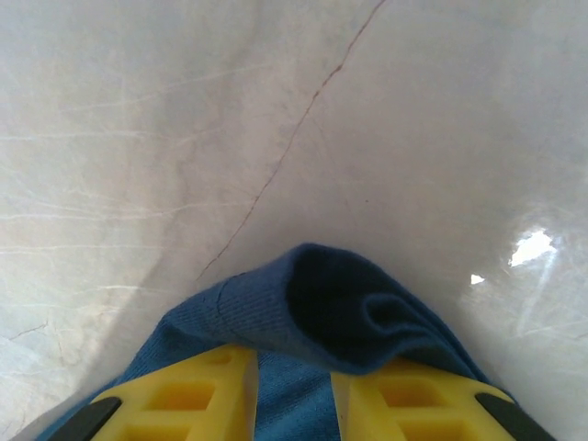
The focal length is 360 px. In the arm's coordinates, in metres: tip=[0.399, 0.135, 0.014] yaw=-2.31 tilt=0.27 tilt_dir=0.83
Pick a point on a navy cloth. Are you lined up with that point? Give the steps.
Navy cloth: at (319, 311)
Spot straight below the gripper: (298, 349)
Offset right in the picture ~ 0.007 m
Offset up in the picture ~ 0.022 m
Picture right, in the arm's axes = (cos(yaw), sin(yaw)) = (cos(-2.31), sin(-2.31)) = (-0.674, -0.739)
Picture up, in the arm's axes = (-sin(yaw), cos(yaw)) = (0.739, -0.674)
Move = offset right * picture right + offset up * picture up = 0.007 * (-0.674, -0.739) + 0.022 * (0.739, -0.674) = (0.012, -0.020) m
Goal = tip + move = (0.399, 0.135) + (0.012, -0.020) = (0.411, 0.115) m
Distance to move = sqrt(0.012**2 + (-0.020)**2) = 0.023 m
Lined up (within 0.02 m)? 0.023 >= 0.02, so no
